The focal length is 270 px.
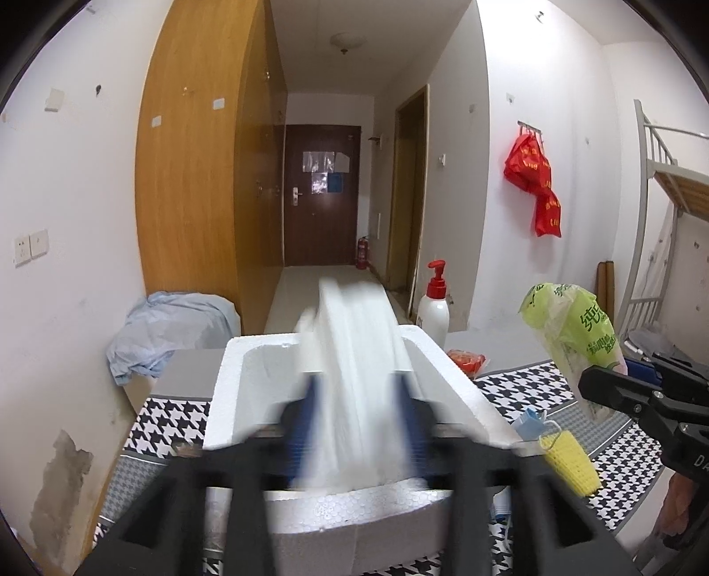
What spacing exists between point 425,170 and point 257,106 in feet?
4.398

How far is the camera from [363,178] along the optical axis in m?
3.531

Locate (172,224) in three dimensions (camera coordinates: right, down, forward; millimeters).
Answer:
(-935, -424, 1109)

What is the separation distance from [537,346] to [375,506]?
60.2 centimetres

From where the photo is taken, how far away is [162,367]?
0.849 metres

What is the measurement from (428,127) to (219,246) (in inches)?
68.77

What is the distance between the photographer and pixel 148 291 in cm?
120.9

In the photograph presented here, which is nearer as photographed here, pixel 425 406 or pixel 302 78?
pixel 425 406

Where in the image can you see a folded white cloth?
(355, 355)

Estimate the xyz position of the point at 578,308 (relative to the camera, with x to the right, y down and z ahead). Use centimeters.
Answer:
(11.1, 0.0, 10.3)

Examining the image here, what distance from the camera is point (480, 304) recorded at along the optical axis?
1.474 metres

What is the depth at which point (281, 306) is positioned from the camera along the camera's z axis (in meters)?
2.534

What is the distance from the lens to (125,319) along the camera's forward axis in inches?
38.87

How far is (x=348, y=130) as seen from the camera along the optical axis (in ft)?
10.549

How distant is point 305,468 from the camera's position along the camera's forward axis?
0.068 meters

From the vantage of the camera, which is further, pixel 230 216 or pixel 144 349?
pixel 230 216

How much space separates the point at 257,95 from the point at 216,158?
2.319 feet

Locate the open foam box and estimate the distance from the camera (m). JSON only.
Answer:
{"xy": [248, 377], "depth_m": 0.202}

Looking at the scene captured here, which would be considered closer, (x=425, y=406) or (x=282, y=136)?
(x=425, y=406)
